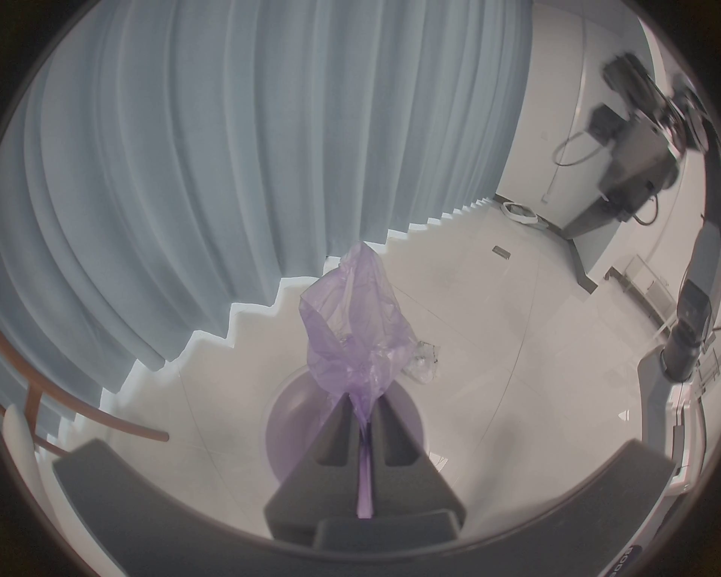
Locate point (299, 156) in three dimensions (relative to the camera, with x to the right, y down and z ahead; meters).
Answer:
(-0.153, -0.334, 0.420)

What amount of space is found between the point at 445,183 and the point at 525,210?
1.352m

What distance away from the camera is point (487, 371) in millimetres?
517

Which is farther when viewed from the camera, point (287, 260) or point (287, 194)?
point (287, 260)

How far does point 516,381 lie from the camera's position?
0.488m

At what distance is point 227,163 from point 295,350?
0.506 m

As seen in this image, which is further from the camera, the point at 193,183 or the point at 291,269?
the point at 291,269

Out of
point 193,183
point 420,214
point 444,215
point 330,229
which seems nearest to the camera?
point 193,183

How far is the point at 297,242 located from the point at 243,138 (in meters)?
0.343

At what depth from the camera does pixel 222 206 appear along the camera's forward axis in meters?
0.372

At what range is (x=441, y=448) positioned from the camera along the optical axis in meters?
0.368

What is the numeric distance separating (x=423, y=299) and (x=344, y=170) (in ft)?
1.720

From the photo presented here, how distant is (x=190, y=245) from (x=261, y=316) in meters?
0.324

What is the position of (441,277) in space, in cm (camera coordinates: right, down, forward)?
(35.4, -4.9, 81.1)

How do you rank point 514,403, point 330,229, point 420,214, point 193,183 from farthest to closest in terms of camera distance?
point 420,214, point 330,229, point 514,403, point 193,183

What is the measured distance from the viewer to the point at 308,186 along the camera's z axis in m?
0.480

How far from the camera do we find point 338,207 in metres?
0.634

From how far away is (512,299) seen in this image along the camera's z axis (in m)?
0.754

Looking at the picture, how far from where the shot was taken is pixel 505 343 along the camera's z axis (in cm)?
59.0

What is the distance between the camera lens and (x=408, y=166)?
73.8 centimetres

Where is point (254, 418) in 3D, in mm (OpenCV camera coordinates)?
(-264, 322, 392)

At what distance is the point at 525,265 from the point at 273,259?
1.353 metres

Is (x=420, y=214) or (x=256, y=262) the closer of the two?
(x=256, y=262)
